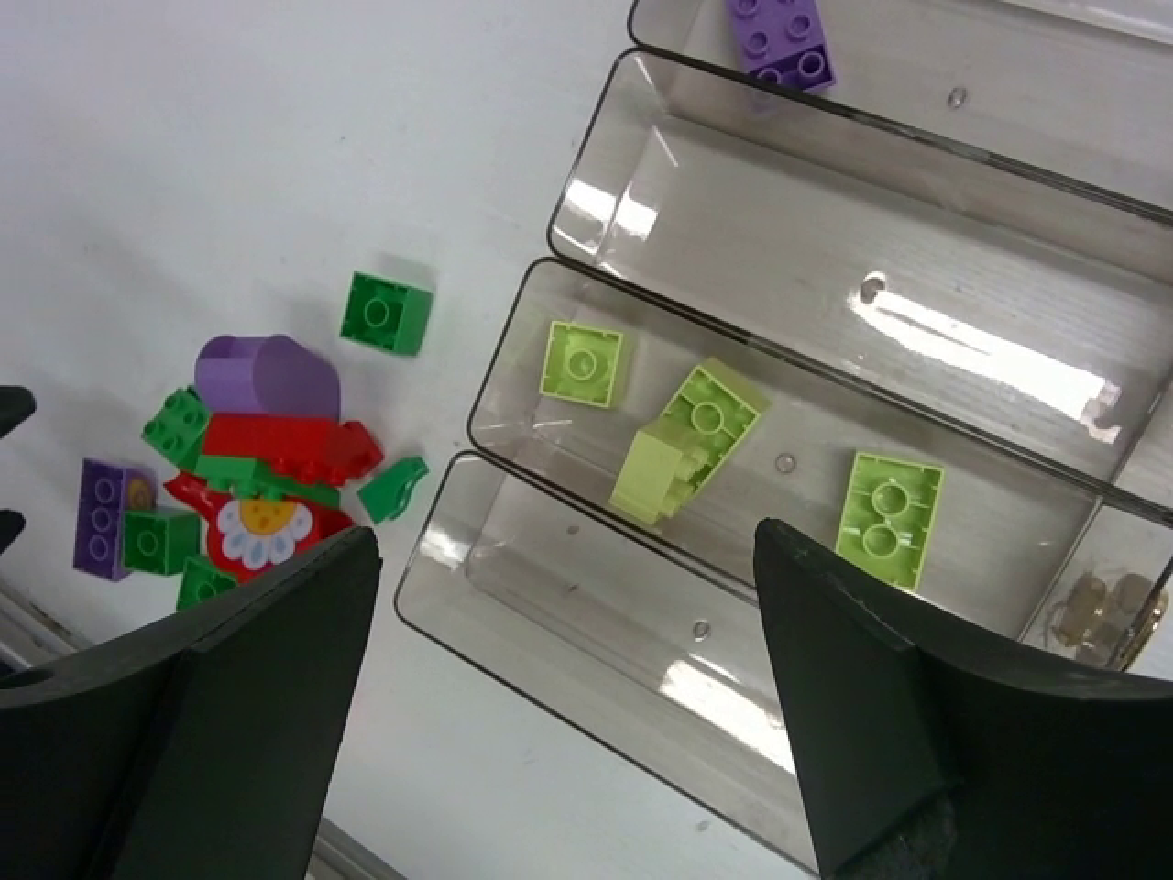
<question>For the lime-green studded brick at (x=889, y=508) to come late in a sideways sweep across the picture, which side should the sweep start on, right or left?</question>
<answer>Left</answer>
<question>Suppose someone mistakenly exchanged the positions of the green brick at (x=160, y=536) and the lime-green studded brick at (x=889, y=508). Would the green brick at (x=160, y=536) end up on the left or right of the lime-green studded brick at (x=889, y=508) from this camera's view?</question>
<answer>Right</answer>
